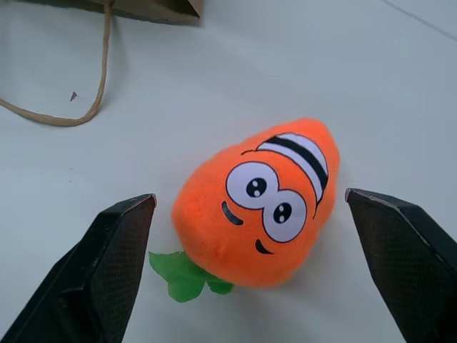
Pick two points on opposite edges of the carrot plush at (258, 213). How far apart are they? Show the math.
Actual size ≈ 9.9 cm
Endpoints: (151, 263), (335, 178)
Size in pixels = √((335 − 151)² + (263 − 178)²) = 203 px
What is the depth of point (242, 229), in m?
0.113
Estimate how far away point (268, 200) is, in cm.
11.5
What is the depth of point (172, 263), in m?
0.130
